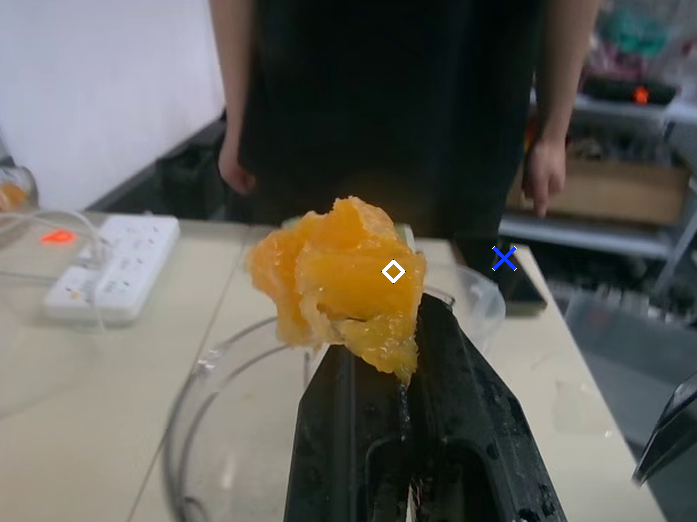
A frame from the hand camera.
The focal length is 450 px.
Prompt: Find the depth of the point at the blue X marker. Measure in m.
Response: 0.576 m

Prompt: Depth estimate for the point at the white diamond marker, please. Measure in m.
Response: 0.074 m

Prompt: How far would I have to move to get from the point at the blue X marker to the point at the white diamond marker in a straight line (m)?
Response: 0.538 m

